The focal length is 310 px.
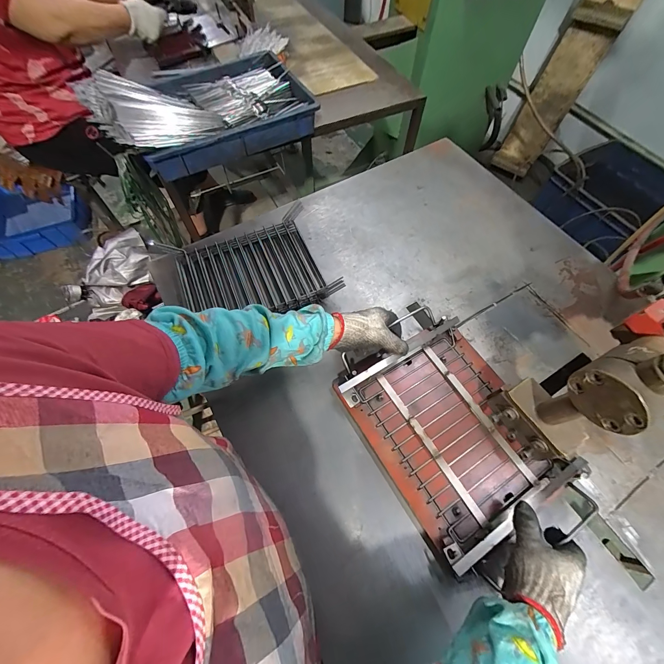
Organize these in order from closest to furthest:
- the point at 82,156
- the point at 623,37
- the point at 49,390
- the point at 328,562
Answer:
the point at 49,390
the point at 328,562
the point at 82,156
the point at 623,37

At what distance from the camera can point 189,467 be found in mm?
236

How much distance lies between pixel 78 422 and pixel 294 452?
1.017 feet

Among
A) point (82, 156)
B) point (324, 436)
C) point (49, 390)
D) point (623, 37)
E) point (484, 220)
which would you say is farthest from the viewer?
point (623, 37)

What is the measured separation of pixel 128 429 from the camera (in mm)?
222

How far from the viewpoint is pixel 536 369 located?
534 millimetres

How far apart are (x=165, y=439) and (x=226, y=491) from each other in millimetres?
63

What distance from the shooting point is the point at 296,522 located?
1.386 feet

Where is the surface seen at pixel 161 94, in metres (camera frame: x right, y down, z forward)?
(-0.426, -0.591, 0.774)

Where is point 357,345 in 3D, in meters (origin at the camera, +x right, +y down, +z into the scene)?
(0.039, 0.021, 0.470)

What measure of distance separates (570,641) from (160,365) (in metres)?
0.578

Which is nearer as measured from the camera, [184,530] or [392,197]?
[184,530]

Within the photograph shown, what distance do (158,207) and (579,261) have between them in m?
1.222

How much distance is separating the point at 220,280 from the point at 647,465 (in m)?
0.795

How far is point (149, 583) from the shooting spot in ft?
0.586

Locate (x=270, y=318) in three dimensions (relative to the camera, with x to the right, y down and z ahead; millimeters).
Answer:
(-82, -18, 415)

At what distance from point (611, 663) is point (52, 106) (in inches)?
65.67

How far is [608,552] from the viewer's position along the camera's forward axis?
0.418 meters

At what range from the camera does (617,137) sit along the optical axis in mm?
1632

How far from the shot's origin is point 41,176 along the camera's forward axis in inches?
40.55

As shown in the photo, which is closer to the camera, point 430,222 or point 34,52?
point 430,222

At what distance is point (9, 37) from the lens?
795mm

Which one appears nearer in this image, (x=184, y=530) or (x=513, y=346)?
(x=184, y=530)
